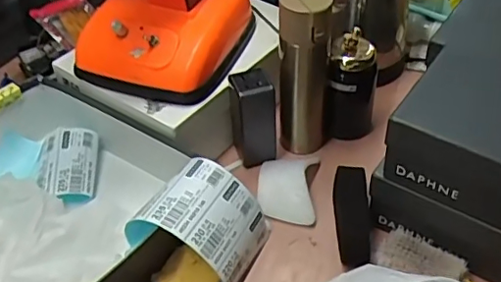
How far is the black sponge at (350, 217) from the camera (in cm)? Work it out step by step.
Opposite edges: (347, 166), (358, 267)
True size ~ 12.8 cm
Size in pixels = sqrt((358 - 347)**2 + (267 - 166)**2) = 102 px
Focal length ~ 550 px
Distance = focal length * true size / size in pixels = 550 * 12.8 / 102 = 69.0 cm
